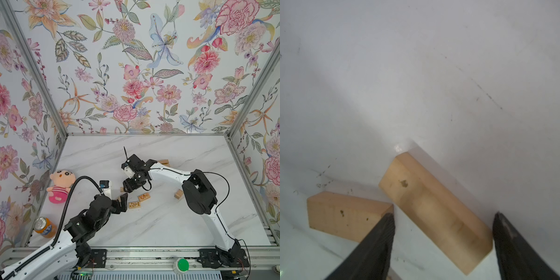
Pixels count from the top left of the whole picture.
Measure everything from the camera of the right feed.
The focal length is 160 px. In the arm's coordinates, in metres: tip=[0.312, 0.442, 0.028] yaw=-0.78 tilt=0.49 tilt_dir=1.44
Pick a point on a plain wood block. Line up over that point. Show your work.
Plain wood block: at (434, 210)
Going straight down, the gripper lands at: (441, 221)
Gap right in the picture: about -0.004 m
Gap up in the picture: about 0.006 m
Picture right, in the arm's axes = (cos(yaw), sin(yaw)) = (cos(-0.78), sin(-0.78)) = (0.711, -0.703)
Picture up, in the arm's axes = (-sin(yaw), cos(yaw)) = (0.703, 0.711)
Move = gap right * picture right + gap up * picture up = -0.004 * (0.711, -0.703) + 0.006 * (0.703, 0.711) = (0.001, 0.007) m
Goal = tip + move = (0.312, 0.442) + (0.001, 0.007) = (0.313, 0.449) m
Distance to move = sqrt(0.001^2 + 0.007^2) = 0.007 m
Lined up before moving (within 0.02 m)? 0.007 < 0.02, so yes
